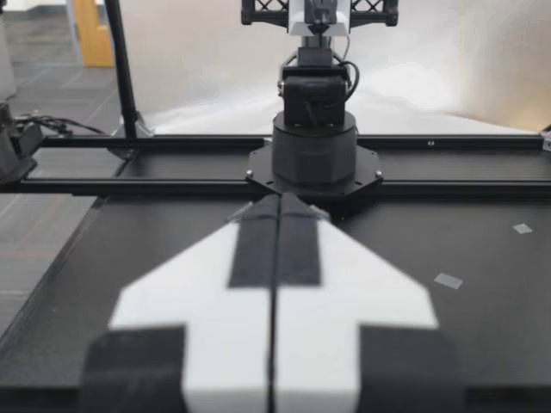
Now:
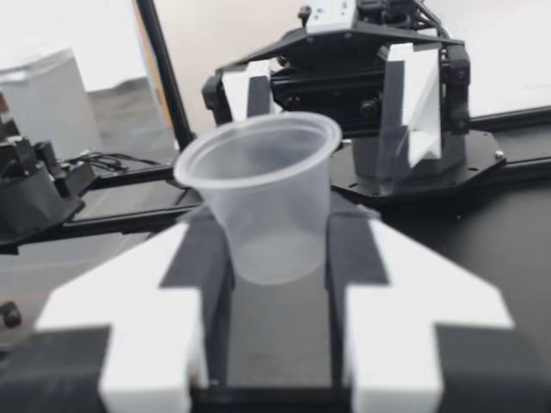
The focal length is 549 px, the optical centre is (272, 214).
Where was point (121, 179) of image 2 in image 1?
[67, 142]
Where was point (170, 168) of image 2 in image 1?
[114, 138]
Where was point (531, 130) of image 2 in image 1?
[407, 152]
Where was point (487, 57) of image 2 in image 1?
[387, 80]
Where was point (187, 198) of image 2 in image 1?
[128, 169]
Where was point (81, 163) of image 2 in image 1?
[32, 123]
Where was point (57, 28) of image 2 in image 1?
out of view
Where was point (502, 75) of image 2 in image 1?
[396, 96]
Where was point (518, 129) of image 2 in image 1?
[398, 149]
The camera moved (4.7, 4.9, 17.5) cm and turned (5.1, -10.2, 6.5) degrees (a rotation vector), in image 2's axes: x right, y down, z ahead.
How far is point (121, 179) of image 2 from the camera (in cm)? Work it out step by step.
Match in image 1: (67, 142)
Lens distortion: small
With the camera's turn undone = (67, 142) rotated by (-5.1, 10.2, -6.5) degrees = (170, 211)
Parallax in x = 170 - 121 = 49 px
Pixels from centre = 170 - 272 = -102 px
Depth = (focal length · move right - pixels from centre · move ahead) / parallax = (549 · 4.7 - (-102) · 17.5) / 49 = (2580.3 - (-1785)) / 49 = 4365.3 / 49 = 89.1 cm
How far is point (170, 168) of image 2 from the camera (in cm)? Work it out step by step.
Match in image 1: (114, 138)
Lens distortion: small
With the camera's turn undone = (114, 138) rotated by (-5.1, 10.2, -6.5) degrees = (212, 201)
Parallax in x = 212 - 170 = 42 px
Pixels from centre = 212 - 272 = -60 px
Depth = (focal length · move right - pixels from centre · move ahead) / parallax = (549 · 4.7 - (-60) · 17.5) / 42 = (2580.3 - (-1050)) / 42 = 3630.3 / 42 = 86.4 cm
